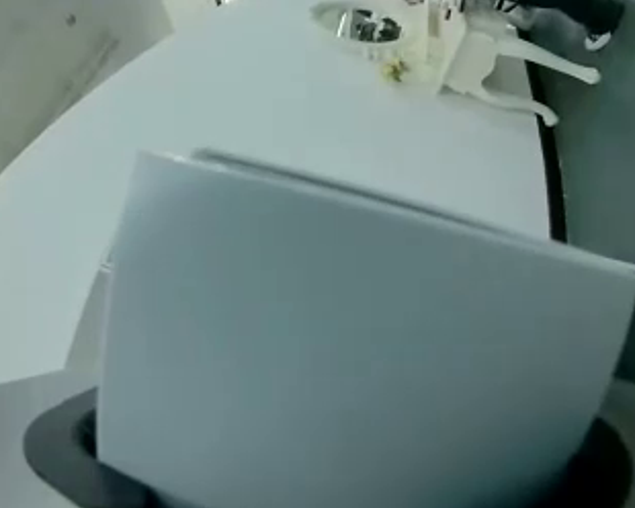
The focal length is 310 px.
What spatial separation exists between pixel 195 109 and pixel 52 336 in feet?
4.218

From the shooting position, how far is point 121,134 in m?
1.397

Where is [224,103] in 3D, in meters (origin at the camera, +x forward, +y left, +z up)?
(1.459, 0.496, 0.784)

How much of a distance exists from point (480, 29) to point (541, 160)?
750 mm

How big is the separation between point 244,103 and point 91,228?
984mm

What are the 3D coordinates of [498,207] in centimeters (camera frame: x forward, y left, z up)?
(128.9, -82.9, 18.9)

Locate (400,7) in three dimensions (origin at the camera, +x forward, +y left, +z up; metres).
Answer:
(1.691, -0.597, 1.688)

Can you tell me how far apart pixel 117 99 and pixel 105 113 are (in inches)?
4.72

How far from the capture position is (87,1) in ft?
9.062

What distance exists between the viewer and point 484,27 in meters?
1.076

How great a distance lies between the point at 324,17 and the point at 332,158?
114.2 centimetres

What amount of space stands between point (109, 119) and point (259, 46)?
1005mm

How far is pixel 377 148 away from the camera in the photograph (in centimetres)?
137.9

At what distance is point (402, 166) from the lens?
4.428 feet

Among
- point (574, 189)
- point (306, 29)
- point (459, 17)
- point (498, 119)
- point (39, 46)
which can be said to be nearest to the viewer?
point (459, 17)

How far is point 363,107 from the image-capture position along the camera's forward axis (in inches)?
57.44

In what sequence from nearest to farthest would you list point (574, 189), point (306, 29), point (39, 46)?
point (574, 189), point (306, 29), point (39, 46)

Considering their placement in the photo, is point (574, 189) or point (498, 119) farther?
point (498, 119)

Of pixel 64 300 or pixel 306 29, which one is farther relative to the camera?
pixel 306 29

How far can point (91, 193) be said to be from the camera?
1.288m

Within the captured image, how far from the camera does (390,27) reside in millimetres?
1625

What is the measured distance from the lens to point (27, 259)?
117.0 centimetres
